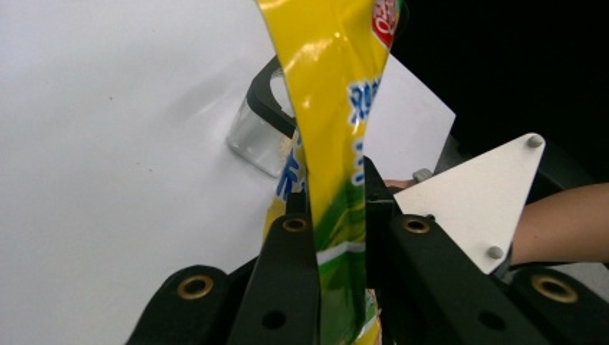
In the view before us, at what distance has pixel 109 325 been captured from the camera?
7.99 inches

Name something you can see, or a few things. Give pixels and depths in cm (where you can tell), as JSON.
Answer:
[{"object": "jar", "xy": [260, 137], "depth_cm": 31.3}, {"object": "yellow-and-green film", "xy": [338, 144]}]

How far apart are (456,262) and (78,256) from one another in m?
0.241

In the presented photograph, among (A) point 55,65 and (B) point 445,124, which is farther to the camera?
(B) point 445,124

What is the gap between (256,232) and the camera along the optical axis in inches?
10.89

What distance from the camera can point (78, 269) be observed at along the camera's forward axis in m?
0.208

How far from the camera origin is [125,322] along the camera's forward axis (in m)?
0.207

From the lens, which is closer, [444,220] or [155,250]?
[444,220]

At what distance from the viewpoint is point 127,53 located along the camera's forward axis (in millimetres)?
293

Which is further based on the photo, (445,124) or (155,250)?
(445,124)

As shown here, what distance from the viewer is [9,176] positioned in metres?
0.212

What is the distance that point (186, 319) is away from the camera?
0.052 m

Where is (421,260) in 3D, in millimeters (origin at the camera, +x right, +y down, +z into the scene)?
(23, 18, 62)

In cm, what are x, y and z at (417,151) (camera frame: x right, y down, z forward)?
(15.5, -2.9, 43.0)

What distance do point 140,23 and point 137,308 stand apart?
0.270m

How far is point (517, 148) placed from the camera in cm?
14.5

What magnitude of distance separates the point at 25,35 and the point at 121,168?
0.463ft

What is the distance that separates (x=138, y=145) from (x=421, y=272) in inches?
10.34
